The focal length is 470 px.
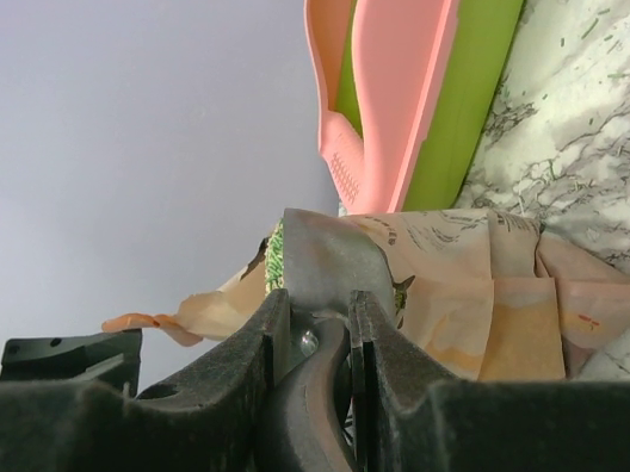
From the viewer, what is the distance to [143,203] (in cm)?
84.7

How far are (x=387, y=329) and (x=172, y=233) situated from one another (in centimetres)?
80.1

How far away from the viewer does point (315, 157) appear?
0.92m

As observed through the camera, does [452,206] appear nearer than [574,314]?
No

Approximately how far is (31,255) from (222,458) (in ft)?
2.87

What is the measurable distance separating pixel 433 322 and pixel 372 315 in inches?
5.25

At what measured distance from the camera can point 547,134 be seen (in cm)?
35.6

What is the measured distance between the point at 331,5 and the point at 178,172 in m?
0.42

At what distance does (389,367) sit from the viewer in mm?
83

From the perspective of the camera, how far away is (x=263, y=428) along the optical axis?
0.277 ft

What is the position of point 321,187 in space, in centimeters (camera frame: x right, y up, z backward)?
(1.4, 9.4, -92.1)

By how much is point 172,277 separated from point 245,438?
821 millimetres

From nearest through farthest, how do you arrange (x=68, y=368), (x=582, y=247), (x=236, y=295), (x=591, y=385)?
(x=591, y=385) → (x=236, y=295) → (x=582, y=247) → (x=68, y=368)

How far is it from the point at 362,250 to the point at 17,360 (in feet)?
1.11

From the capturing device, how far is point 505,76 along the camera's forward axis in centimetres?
40.9

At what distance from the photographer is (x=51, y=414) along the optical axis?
0.111 feet

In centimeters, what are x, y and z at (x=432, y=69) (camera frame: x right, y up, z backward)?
(9.4, 13.3, -37.0)

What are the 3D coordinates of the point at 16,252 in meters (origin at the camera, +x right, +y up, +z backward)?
(-0.495, -0.027, -0.802)

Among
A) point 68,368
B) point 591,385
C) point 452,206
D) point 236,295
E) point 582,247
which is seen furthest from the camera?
point 452,206

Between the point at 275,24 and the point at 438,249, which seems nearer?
the point at 438,249

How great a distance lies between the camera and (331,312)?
0.15 m

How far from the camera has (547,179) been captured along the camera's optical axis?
35.4 cm

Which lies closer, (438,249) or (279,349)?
(279,349)
